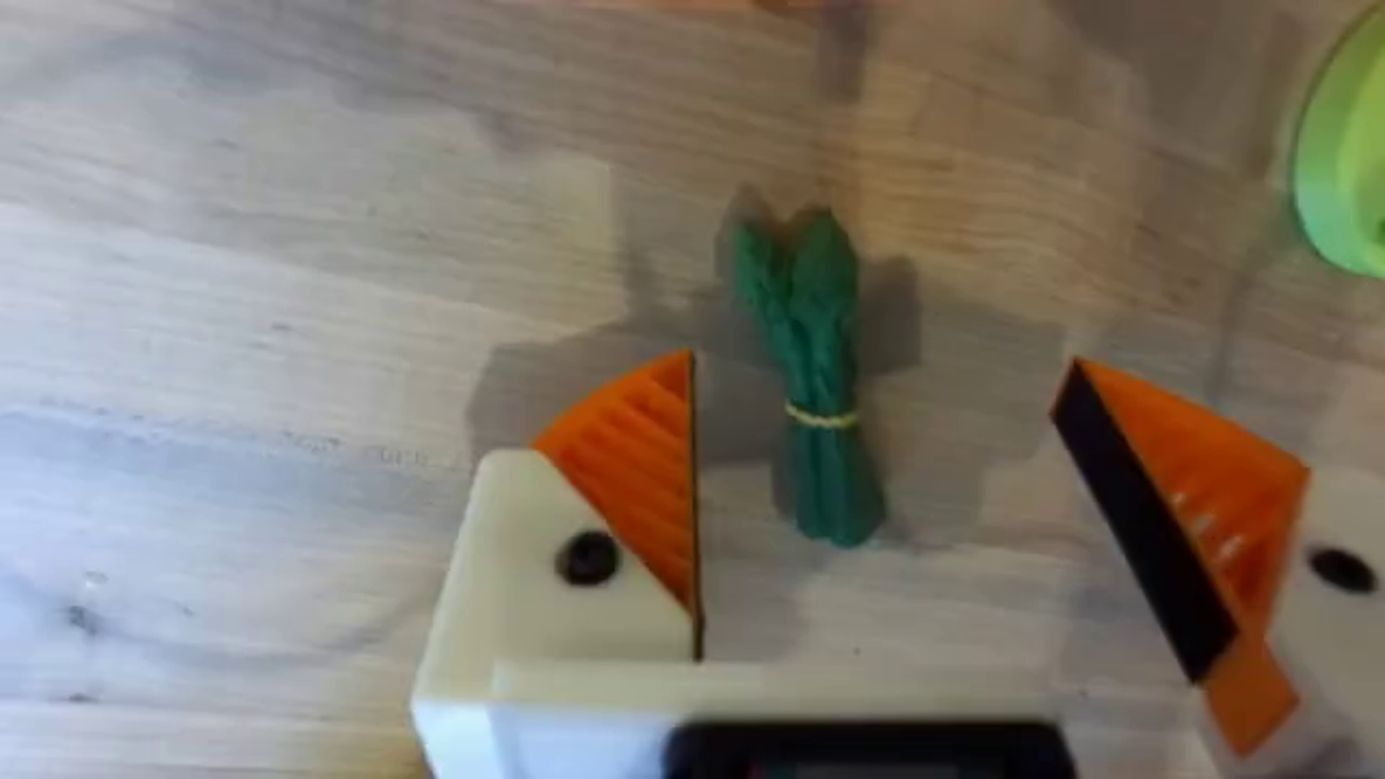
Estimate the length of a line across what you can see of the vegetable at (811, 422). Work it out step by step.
Actual span ≈ 9.6 cm
Edge pixels: (789, 222), (825, 540)
Apparent span = √((825 − 789)² + (540 − 222)²) = 320 px
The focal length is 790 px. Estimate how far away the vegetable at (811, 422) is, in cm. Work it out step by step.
Distance = focal length × actual span / apparent span = 790 × 9.6 / 320 = 23.7 cm
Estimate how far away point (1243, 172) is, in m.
0.264
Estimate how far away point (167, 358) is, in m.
0.205
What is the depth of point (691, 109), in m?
0.221
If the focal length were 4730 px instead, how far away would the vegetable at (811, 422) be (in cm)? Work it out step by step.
Distance = focal length × actual span / apparent span = 4730 × 9.6 / 320 = 141.9 cm
